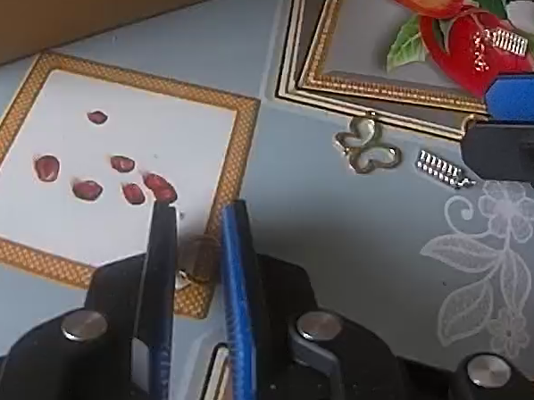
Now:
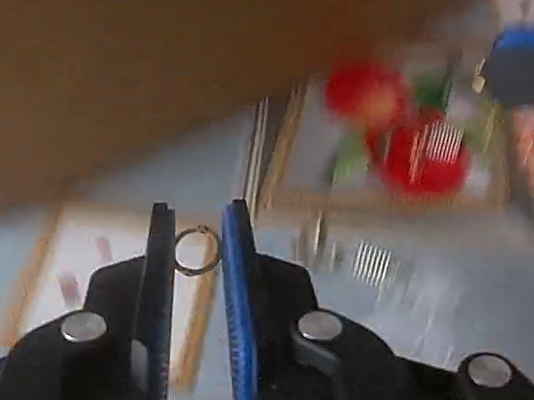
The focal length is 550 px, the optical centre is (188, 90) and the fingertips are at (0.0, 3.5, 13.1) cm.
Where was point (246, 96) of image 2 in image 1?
out of view
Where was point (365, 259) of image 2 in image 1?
[429, 164]
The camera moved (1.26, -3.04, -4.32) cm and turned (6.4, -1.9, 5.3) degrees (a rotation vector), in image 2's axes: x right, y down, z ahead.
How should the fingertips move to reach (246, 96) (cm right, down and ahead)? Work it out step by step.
Match in image 1: out of view, so can't triangulate
Estimated depth ≈ 22.6 cm
Right of the camera = (x − centre x) × depth / focal length = (246 − 188) × 22.6 / 550 = 2.4 cm
Down from the camera = (y − centre y) × depth / focal length = (96 − 90) × 22.6 / 550 = 0.2 cm
From the fingertips = (right, down, depth) − fingertips = (2.4, 0.2, 22.6) − (0.0, 3.5, 13.1) = (2.4, -3.3, 9.5) cm
Is that point where the fingertips would close? no
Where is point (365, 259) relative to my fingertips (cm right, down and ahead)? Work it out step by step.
Match in image 1: (429, 164)
Lens distortion: noticeable, but triangulation still works here
Without the rotation = (429, 164) rotated by (-6.4, 1.9, -5.3) degrees = (465, 205)
Shift in x = 465 − 365 = 100 px
Pixels from centre = 465 − 188 = 277 px
Depth = (focal length × move right − pixels from centre × move ahead) / shift = (550 × 1.26 − 277 × (-4.32)) / 100 = (693 − (-1196.64)) / 100 = 1889.64 / 100 = 18.9 cm
Right of the camera ≈ 6.5 cm
Down from the camera ≈ 6.3 cm
From the fingertips = (right, down, depth) − fingertips = (6.5, 6.3, 18.9) − (0.0, 3.5, 13.1) = (6.5, 2.8, 5.8) cm
Is that point where the fingertips would close? no
